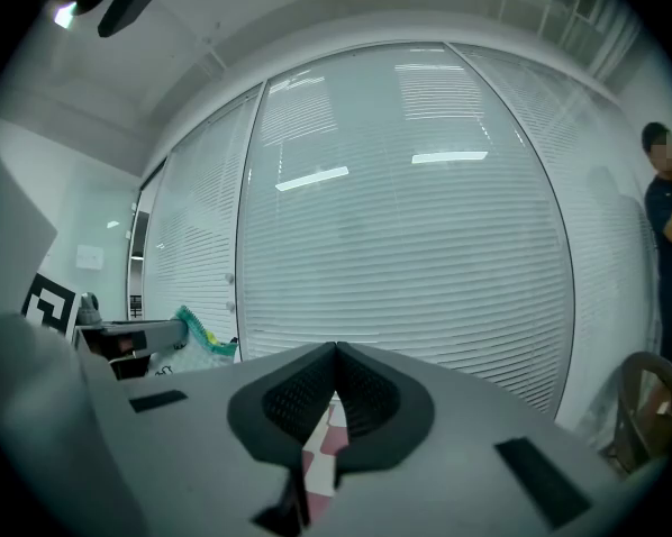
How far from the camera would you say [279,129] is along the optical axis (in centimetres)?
57.0

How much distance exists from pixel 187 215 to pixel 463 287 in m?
1.194

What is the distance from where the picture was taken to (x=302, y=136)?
1.742 feet

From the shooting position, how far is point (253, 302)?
1.721ft

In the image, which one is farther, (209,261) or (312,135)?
(209,261)

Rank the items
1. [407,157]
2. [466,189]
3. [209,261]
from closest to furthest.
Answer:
[466,189], [407,157], [209,261]

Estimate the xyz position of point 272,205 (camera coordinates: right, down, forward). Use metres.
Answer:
(-0.217, -0.215, 0.536)

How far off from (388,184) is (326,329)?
0.438 metres

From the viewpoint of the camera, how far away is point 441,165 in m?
0.386

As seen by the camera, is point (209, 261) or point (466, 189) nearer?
point (466, 189)

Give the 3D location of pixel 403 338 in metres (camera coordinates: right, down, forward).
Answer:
(0.170, 0.178, 0.394)

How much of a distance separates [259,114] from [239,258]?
0.751 metres

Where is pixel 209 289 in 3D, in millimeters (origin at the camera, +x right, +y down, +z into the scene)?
(-495, 85, 579)

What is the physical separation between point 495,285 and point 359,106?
2.420 ft

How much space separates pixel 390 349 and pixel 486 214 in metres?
0.437

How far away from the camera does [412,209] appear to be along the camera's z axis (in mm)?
409

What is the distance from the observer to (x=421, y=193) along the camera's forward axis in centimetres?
40.2

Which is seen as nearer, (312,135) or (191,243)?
(312,135)

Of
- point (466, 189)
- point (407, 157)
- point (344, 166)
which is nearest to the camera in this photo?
point (466, 189)

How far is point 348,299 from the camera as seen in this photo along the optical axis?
0.441 m

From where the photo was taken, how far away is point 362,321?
42.7 centimetres

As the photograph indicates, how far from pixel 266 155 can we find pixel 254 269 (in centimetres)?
45.1

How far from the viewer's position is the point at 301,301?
47.7 cm
